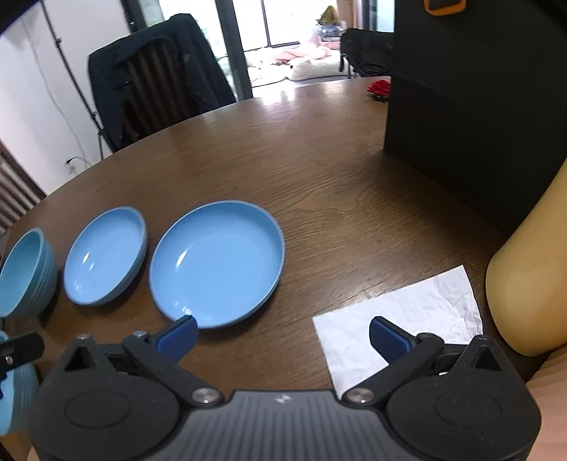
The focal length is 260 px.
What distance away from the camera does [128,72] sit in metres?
0.737

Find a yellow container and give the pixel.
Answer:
[528, 277]

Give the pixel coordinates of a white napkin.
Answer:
(400, 319)

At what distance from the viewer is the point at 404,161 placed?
352 mm

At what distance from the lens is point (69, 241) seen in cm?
35.7

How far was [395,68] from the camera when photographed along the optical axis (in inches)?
9.76

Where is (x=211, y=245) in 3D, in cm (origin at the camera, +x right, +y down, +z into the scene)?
(-8.6, -1.0, 29.8)

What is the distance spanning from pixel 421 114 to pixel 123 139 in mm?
1142

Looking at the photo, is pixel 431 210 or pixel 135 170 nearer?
pixel 431 210

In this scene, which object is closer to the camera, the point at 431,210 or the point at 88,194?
the point at 431,210

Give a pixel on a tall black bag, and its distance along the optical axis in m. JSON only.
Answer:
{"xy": [478, 106], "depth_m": 0.190}

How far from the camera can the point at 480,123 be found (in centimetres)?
20.1

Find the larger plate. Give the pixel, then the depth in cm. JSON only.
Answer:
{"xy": [216, 262], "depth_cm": 28.5}

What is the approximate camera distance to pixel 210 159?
1.328 feet

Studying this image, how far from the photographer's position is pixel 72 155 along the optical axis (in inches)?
45.36

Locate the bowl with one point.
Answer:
(27,273)

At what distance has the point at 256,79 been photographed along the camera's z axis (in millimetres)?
2300

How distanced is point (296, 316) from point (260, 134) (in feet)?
1.069

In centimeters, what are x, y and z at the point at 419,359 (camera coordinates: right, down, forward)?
(4.2, 3.3, 7.0)

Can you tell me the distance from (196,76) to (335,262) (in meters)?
1.021

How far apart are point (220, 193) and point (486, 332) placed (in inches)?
14.66

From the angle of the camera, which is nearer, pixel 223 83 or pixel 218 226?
pixel 218 226
